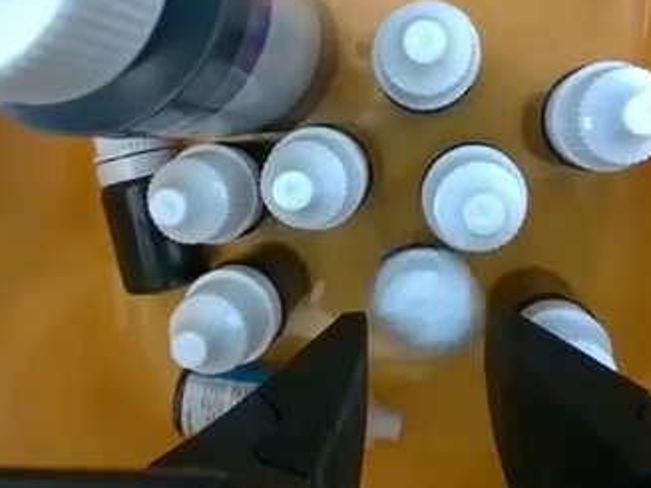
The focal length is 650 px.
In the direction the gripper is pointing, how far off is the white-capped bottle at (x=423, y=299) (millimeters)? The white-capped bottle at (x=423, y=299): 5mm.
